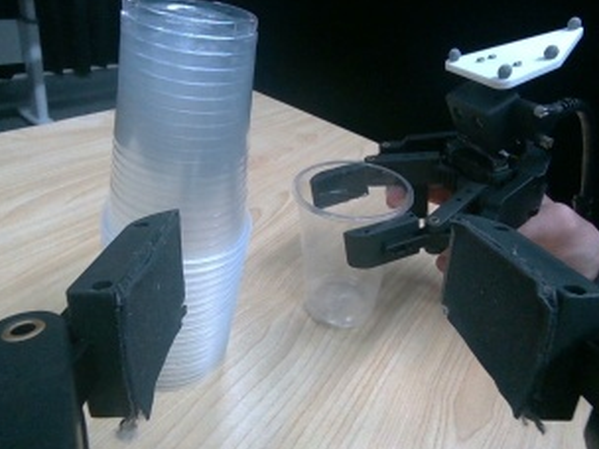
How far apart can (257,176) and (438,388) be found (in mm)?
272

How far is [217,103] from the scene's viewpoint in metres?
0.16

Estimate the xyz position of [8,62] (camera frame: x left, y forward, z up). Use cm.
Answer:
(103.6, 146.4, 58.0)

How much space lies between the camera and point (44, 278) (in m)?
0.27

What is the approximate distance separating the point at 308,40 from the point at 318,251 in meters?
1.07

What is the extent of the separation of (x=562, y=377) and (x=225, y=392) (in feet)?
0.64

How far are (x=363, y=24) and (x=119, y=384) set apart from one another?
3.813 ft

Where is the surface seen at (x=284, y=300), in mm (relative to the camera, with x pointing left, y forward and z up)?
(11, 306, -54)

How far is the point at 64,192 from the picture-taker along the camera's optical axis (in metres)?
0.35

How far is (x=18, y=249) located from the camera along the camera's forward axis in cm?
28.7

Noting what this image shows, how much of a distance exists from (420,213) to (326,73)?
97.0 cm

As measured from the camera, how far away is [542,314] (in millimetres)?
73

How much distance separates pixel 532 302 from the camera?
76 mm

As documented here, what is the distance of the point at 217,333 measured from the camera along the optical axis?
226mm

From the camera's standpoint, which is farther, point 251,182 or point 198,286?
point 251,182

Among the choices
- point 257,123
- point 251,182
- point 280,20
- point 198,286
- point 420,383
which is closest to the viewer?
point 198,286

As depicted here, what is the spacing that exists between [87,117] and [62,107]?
159.9cm

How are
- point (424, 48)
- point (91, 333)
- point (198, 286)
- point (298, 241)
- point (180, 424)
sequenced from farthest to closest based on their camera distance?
1. point (424, 48)
2. point (298, 241)
3. point (180, 424)
4. point (198, 286)
5. point (91, 333)

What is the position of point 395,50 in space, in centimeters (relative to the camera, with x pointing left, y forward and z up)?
(-22.9, 104.7, 42.0)

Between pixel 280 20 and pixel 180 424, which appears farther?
pixel 280 20

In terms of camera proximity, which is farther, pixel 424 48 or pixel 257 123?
pixel 424 48

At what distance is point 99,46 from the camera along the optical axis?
2.21 m

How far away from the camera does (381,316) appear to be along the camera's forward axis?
0.32 meters
